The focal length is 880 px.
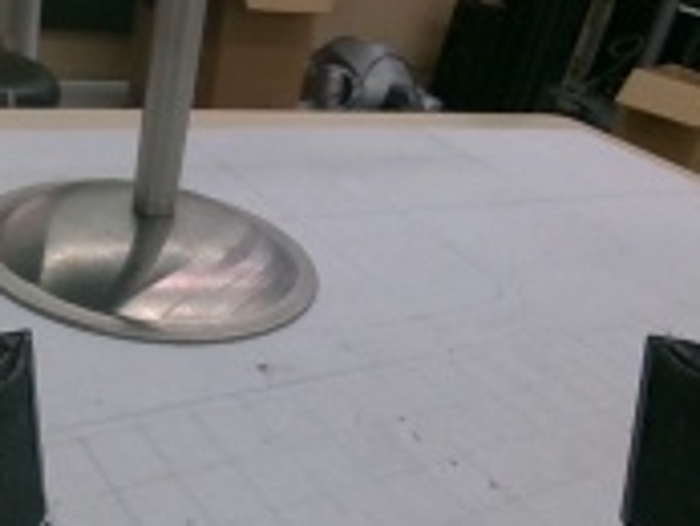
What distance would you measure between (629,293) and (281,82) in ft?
6.827

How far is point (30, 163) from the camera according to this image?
43.8cm

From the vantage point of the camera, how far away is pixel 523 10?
1565 mm

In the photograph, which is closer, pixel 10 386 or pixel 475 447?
pixel 10 386

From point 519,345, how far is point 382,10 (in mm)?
3057

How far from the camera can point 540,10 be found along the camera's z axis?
60.84 inches

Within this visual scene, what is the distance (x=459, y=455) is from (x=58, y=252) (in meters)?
0.175

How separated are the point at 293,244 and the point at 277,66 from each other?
207.6cm

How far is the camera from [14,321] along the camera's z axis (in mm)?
306

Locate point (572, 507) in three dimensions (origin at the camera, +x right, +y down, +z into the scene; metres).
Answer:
(0.072, 0.080, 0.288)

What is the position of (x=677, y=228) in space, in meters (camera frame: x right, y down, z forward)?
(0.207, -0.020, 0.592)

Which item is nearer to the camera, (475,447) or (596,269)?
(475,447)

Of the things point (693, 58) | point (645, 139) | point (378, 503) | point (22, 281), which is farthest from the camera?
point (693, 58)

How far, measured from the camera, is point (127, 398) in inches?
11.09

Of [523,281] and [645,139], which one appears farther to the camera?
[645,139]

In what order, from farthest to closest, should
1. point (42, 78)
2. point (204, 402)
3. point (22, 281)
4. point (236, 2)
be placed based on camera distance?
point (236, 2) → point (42, 78) → point (22, 281) → point (204, 402)

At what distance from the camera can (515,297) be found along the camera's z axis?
431mm

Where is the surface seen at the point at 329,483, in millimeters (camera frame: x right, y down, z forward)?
(-7, 68, 268)

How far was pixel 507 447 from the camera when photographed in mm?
312

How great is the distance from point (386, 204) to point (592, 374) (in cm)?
17.0

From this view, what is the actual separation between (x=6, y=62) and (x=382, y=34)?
2217 mm

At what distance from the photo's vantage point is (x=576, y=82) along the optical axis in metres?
3.957

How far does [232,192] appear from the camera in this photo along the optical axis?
1.535 ft
